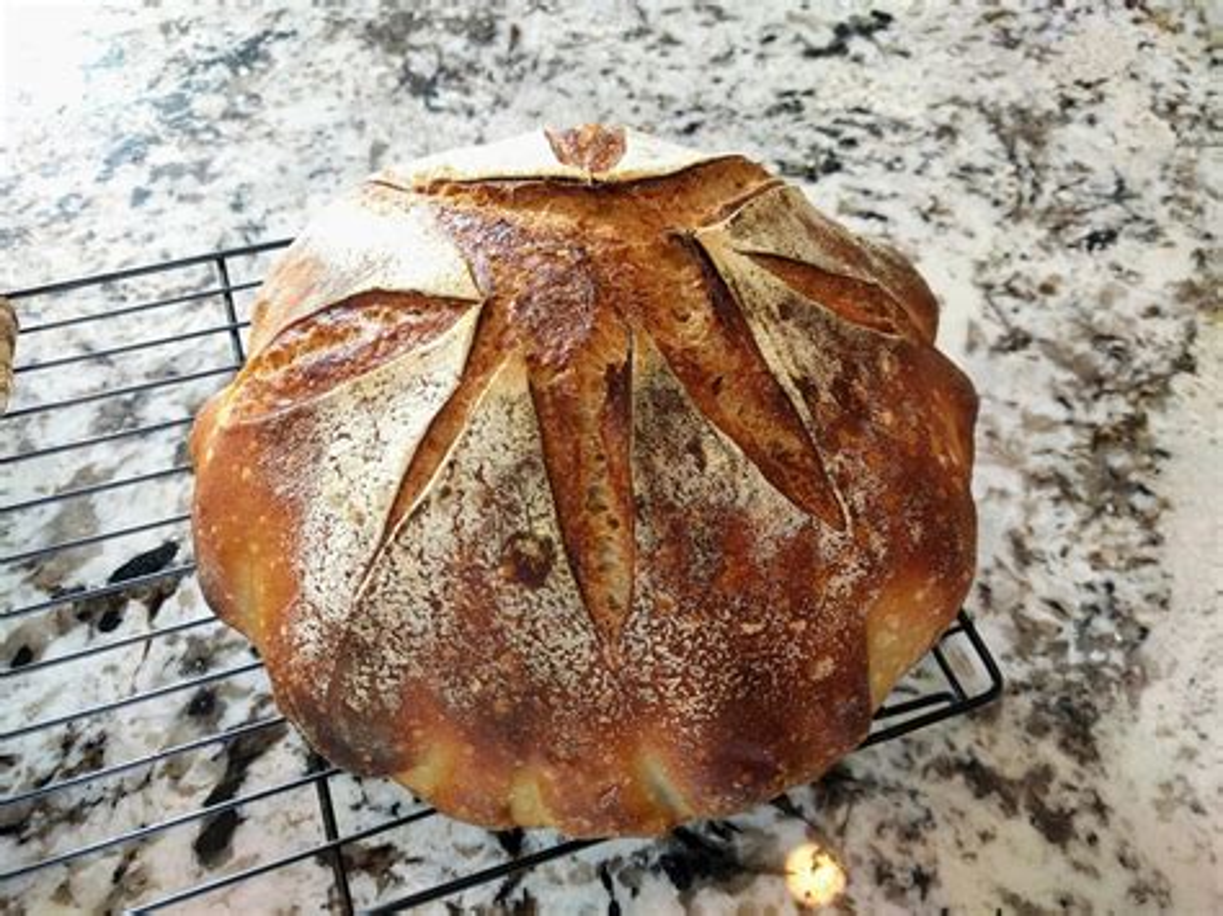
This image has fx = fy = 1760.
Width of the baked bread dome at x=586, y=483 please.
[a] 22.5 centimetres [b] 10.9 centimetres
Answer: [a]
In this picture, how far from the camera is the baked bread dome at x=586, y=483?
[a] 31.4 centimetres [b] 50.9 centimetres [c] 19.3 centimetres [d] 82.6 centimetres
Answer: [b]
